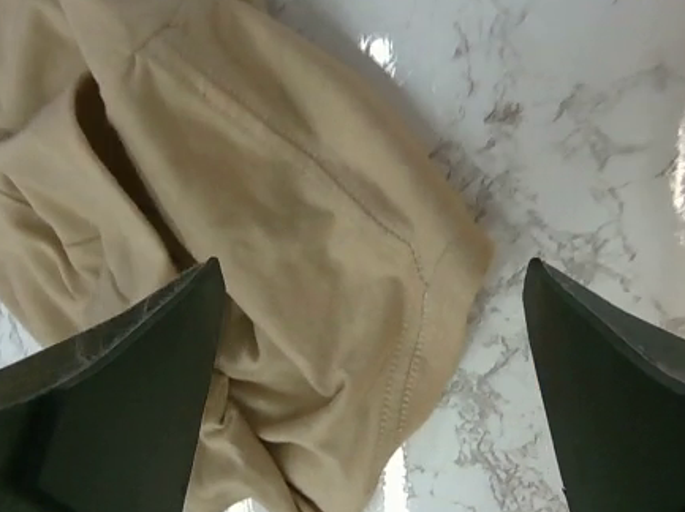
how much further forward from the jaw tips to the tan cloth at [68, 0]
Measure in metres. About 0.091 metres.
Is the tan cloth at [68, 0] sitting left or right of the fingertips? Confirmed: left.
